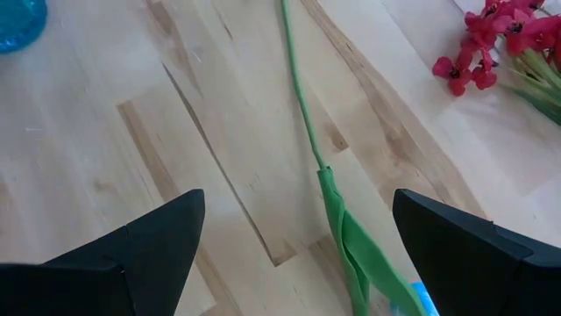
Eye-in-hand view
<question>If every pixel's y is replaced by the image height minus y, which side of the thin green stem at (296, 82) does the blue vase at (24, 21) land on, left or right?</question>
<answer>left</answer>
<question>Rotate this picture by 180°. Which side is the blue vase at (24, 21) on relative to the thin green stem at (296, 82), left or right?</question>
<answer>right</answer>
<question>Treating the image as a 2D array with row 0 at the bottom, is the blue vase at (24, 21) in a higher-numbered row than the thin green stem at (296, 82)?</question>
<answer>yes</answer>
